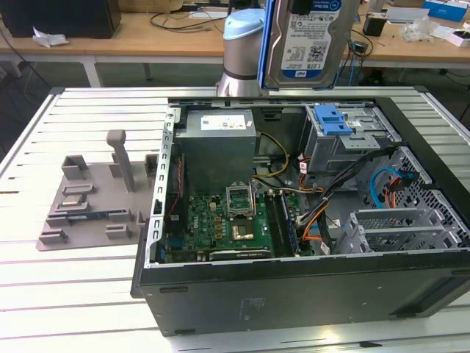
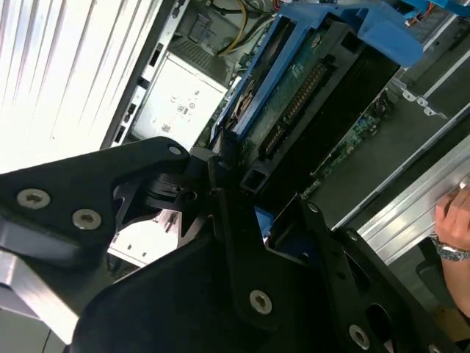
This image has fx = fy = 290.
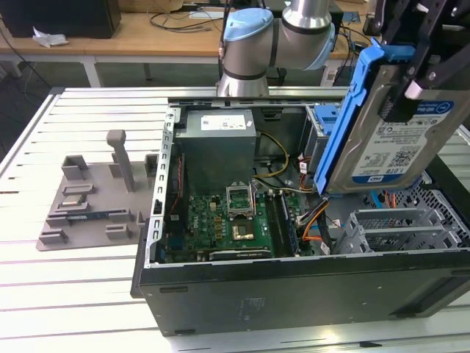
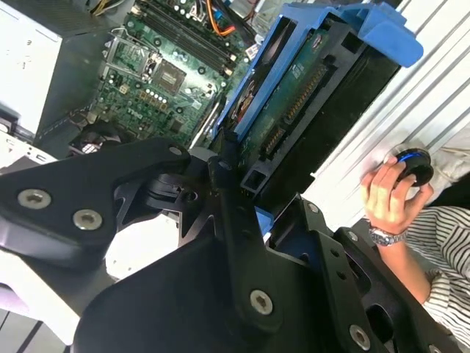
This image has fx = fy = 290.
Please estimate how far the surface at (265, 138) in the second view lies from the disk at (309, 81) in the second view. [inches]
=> In the real scene, the surface at (265, 138) in the second view and the disk at (309, 81) in the second view are separated by 1.1 inches, point to point.
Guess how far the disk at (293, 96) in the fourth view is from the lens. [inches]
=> Measured from the camera, the disk at (293, 96) in the fourth view is 4.5 inches away.
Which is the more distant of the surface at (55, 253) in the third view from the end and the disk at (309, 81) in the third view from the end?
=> Ranking the surface at (55, 253) in the third view from the end and the disk at (309, 81) in the third view from the end by depth, the farther comes out as the disk at (309, 81) in the third view from the end.
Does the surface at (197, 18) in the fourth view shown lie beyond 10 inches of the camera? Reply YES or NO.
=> YES
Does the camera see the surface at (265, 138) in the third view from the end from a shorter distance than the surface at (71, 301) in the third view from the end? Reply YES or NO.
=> NO
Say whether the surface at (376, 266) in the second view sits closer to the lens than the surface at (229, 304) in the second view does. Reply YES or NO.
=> NO
